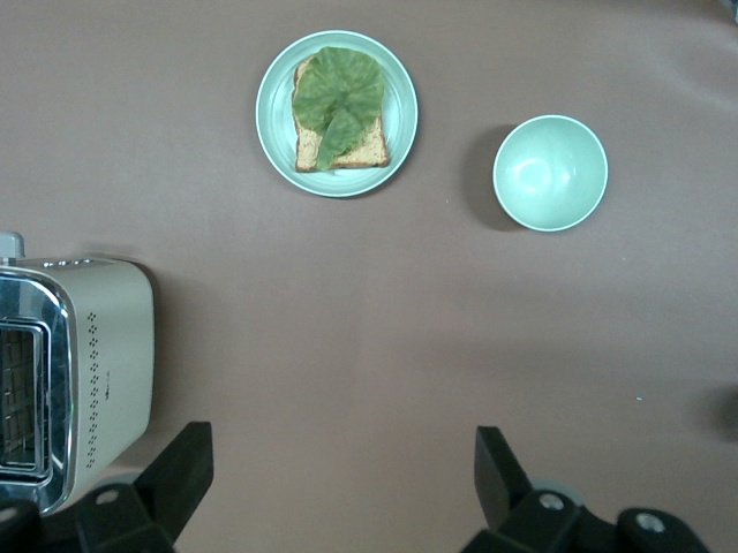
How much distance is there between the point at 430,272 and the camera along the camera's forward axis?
23.24 inches

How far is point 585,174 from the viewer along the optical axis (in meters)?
0.54

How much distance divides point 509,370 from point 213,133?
1.637 feet

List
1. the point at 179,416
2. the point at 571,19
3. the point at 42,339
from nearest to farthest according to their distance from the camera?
the point at 42,339 < the point at 571,19 < the point at 179,416

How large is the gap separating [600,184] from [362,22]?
1.160ft

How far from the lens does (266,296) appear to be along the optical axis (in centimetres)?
59.6

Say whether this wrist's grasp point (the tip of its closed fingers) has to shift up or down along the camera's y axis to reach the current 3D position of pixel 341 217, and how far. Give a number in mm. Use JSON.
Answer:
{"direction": "up", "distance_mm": 146}

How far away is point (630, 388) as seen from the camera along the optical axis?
60.4 cm

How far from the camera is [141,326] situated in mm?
549

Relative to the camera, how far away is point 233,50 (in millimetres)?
561

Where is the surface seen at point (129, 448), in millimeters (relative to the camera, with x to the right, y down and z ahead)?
(-338, 233, 617)

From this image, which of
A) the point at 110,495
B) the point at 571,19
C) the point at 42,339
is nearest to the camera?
the point at 110,495

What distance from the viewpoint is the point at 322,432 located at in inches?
24.20

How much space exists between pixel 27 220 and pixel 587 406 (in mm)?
792

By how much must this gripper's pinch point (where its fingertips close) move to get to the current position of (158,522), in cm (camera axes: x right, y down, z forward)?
(-4.4, -0.1, -5.2)

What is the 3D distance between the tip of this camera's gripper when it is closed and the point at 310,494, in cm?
52.3

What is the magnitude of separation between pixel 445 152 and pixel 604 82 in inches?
8.63

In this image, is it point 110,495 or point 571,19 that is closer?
point 110,495

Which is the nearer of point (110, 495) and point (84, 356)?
point (110, 495)

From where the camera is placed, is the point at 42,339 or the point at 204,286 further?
the point at 204,286

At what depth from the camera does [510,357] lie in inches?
23.67

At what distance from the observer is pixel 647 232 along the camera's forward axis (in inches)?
22.90

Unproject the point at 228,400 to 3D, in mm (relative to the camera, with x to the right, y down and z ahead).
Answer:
(-197, 163, 611)

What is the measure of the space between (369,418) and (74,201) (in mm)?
488

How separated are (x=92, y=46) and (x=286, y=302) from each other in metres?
0.41

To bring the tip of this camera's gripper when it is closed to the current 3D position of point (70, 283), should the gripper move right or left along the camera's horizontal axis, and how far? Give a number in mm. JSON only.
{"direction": "left", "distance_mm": 291}

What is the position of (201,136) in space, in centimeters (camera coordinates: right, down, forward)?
(-22.1, -18.7, 57.3)
